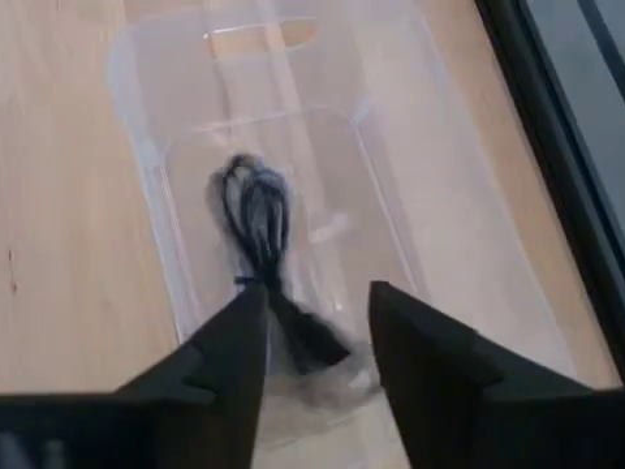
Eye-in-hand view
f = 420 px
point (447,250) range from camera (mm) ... 246
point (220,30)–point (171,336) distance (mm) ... 184
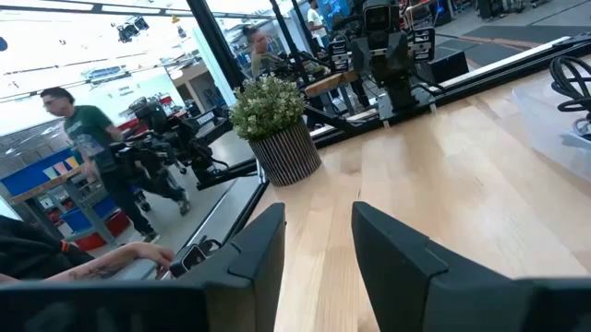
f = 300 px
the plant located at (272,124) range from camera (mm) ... 580
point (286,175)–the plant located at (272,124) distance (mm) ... 112
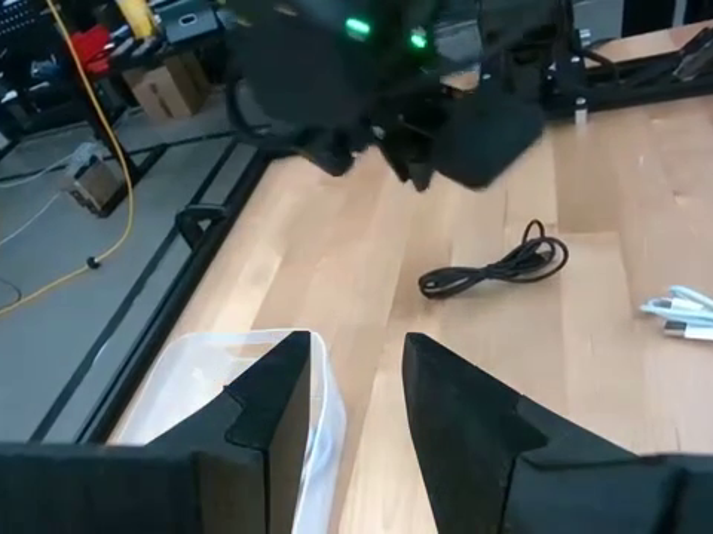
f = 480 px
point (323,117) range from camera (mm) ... 234
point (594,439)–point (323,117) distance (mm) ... 200
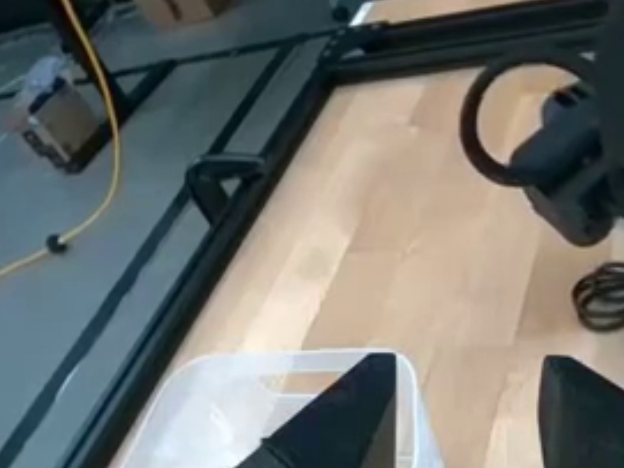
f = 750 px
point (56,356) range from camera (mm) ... 2519
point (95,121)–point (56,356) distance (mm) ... 1632
